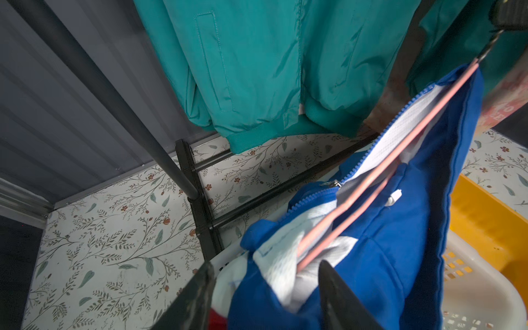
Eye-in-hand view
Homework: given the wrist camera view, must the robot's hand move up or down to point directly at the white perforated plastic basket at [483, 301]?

down

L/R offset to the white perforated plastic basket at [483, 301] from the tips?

0.276 metres to the right

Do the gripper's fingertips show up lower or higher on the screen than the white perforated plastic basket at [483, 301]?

higher

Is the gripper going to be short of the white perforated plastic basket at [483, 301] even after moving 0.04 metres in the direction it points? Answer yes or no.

yes

